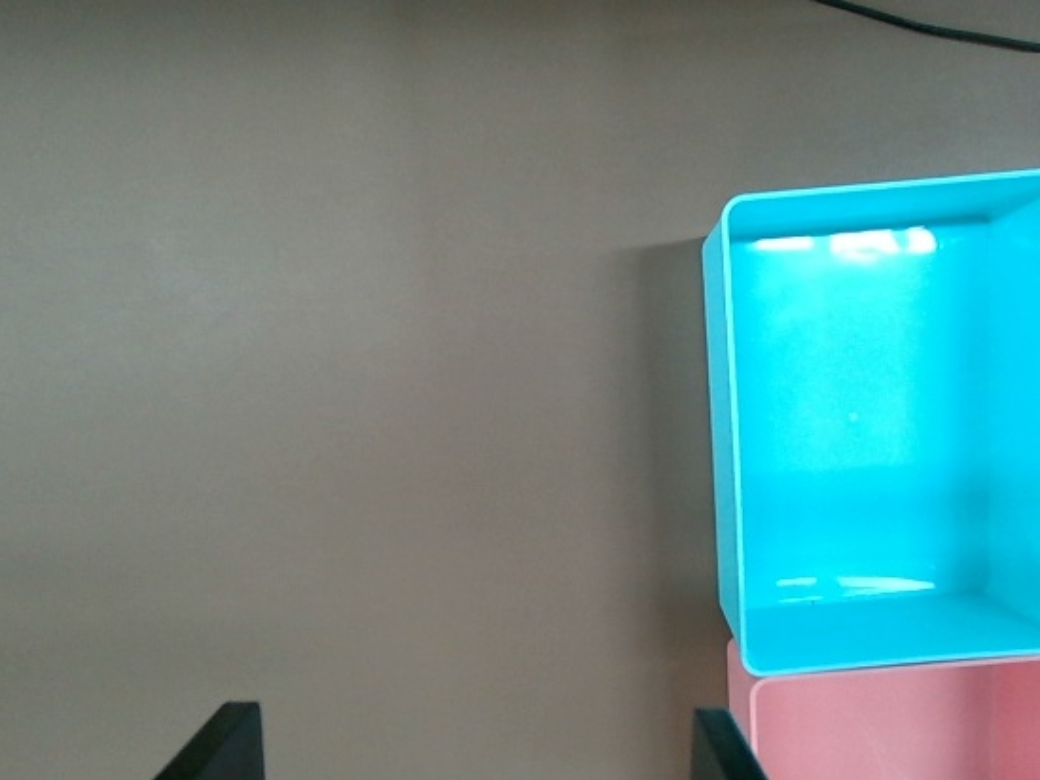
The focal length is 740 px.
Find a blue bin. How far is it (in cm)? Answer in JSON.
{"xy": [902, 330], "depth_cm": 56.4}
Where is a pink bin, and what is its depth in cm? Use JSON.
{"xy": [974, 748], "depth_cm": 61.0}
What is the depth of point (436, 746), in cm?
61.3
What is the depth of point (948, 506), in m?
0.583
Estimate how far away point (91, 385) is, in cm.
57.4
